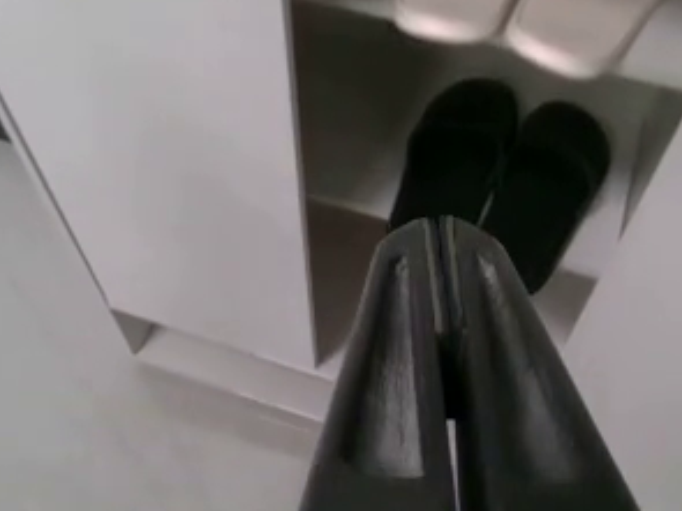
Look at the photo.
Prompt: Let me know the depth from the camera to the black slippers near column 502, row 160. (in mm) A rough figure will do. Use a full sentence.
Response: The estimated depth of the black slippers near column 502, row 160 from the camera is 740 millimetres.

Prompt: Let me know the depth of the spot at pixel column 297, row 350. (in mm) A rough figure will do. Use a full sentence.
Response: The estimated depth of the spot at pixel column 297, row 350 from the camera is 873 millimetres.

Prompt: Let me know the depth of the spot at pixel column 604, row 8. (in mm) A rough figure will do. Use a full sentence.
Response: The estimated depth of the spot at pixel column 604, row 8 from the camera is 522 millimetres.

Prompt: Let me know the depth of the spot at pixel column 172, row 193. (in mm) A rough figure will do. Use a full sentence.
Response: The estimated depth of the spot at pixel column 172, row 193 from the camera is 699 millimetres.

